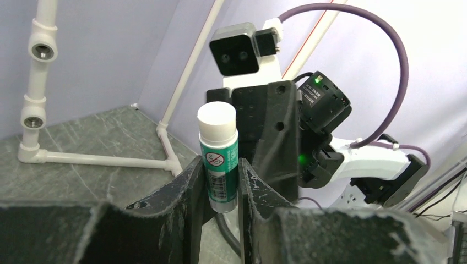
How wide should I open the fingers to get around the small white cap at (216, 113)? Measure in centimetres. approximately 1.6 centimetres
distance from camera to the barcode at (216, 176)? Measure in centimetres. approximately 12.5 centimetres
